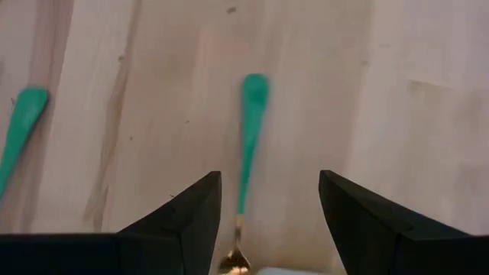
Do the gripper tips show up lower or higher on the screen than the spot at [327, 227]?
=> higher
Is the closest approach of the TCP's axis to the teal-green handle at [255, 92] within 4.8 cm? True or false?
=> true
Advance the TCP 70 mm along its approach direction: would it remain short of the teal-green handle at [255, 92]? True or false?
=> true
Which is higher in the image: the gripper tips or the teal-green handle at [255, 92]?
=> the teal-green handle at [255, 92]
